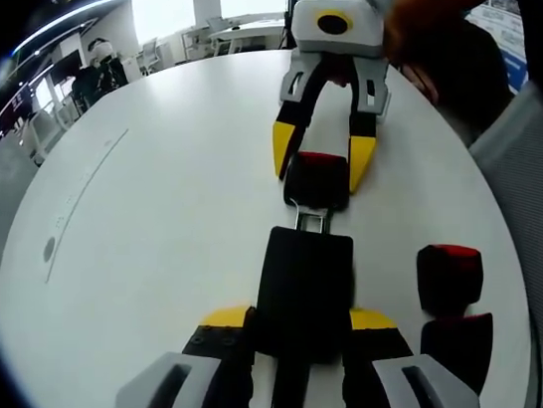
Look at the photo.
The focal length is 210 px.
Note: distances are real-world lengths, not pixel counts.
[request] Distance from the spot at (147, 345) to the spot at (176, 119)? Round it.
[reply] I'd say 31 centimeters.
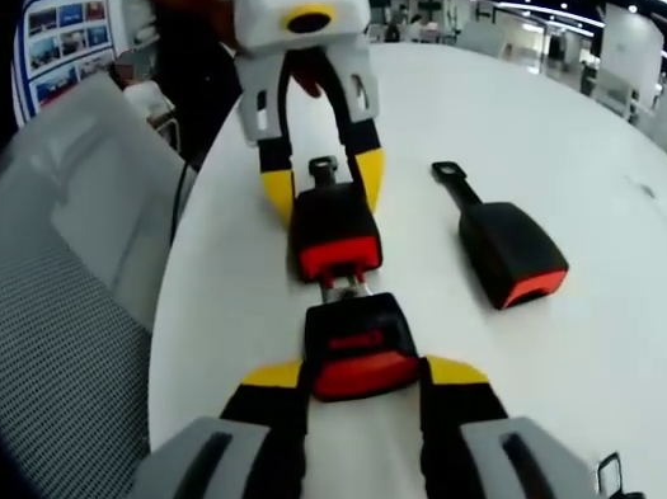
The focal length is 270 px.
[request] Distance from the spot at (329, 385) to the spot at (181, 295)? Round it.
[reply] I'd say 13 centimeters.
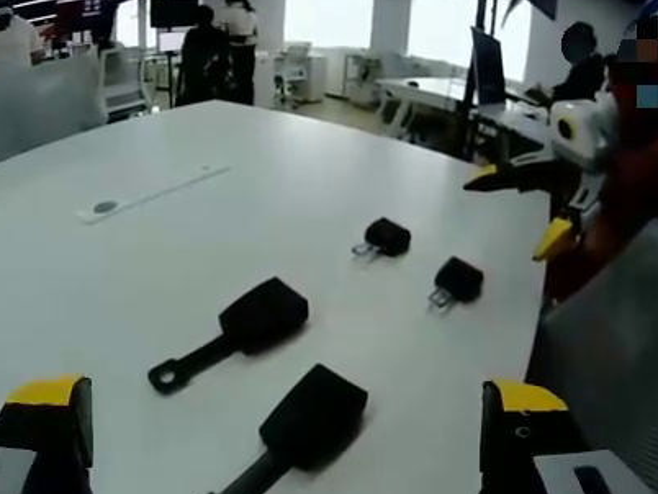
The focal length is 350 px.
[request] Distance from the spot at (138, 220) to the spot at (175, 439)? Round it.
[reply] I'd say 34 centimeters.
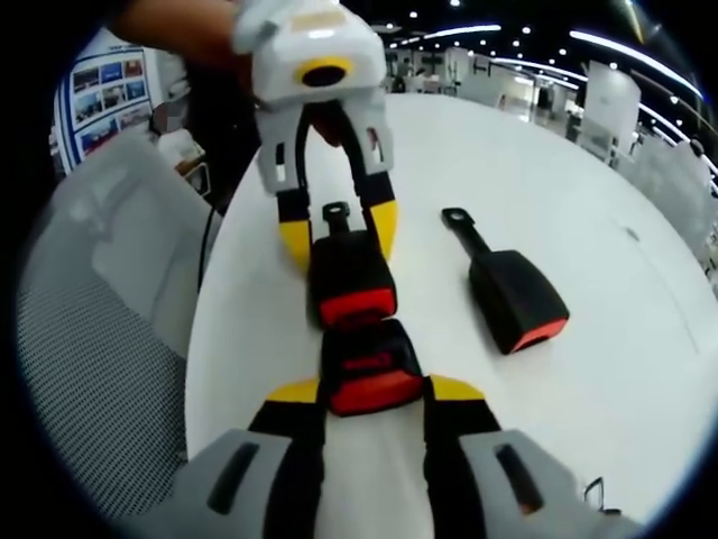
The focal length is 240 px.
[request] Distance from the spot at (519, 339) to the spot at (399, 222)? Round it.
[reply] I'd say 15 centimeters.
